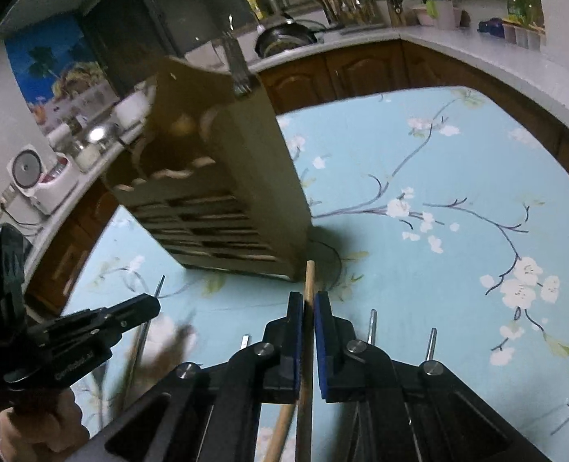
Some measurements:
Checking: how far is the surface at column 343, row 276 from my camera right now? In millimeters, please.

Roughly 183 millimeters.

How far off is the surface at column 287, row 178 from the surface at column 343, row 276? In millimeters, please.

Estimated: 85 millimeters.

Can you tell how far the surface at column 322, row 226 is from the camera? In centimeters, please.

The depth is 22.2 centimeters.

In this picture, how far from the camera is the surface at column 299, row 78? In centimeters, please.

The camera is 101.2 centimeters from the surface at column 299, row 78.

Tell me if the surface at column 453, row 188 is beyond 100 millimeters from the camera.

yep

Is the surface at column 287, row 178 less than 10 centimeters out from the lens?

nope

